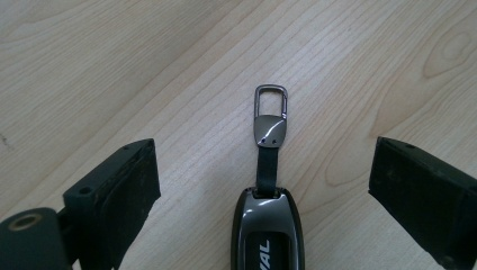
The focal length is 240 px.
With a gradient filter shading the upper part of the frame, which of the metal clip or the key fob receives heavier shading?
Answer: the metal clip
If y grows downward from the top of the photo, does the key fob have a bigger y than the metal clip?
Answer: yes
